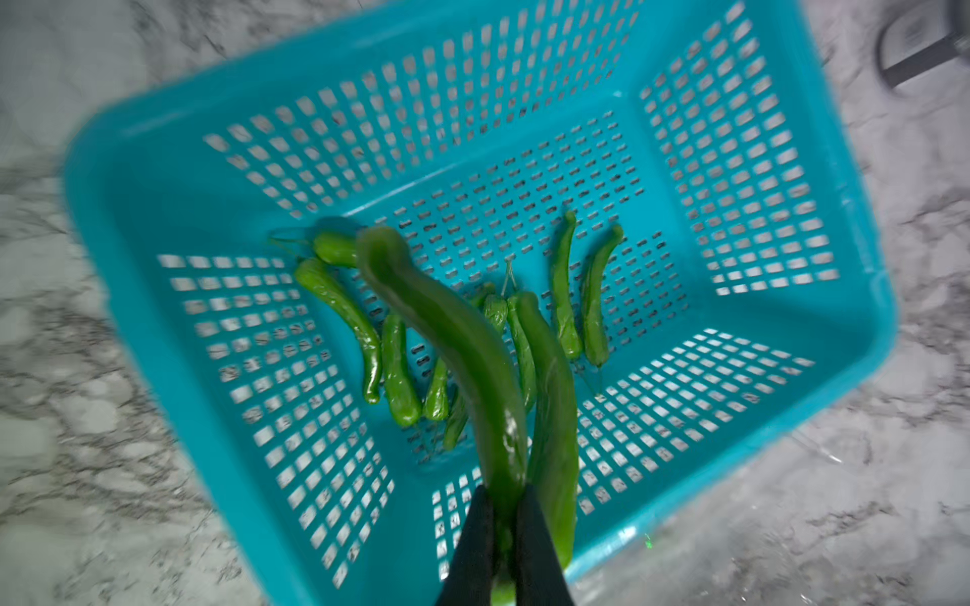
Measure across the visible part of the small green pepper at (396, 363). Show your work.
True size ≈ 7.1 cm
Endpoints: (387, 316), (408, 426)
Size in pixels = sqrt((408 - 387)^2 + (426 - 316)^2) = 112 px
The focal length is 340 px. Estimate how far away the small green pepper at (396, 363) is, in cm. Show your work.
Distance from the camera = focal length * true size / size in pixels = 340 * 7.1 / 112 = 21.6 cm
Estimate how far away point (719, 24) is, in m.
0.215
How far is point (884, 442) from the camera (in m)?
0.327
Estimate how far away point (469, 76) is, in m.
0.191
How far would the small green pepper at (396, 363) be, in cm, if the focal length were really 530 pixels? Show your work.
Distance from the camera = focal length * true size / size in pixels = 530 * 7.1 / 112 = 33.6 cm
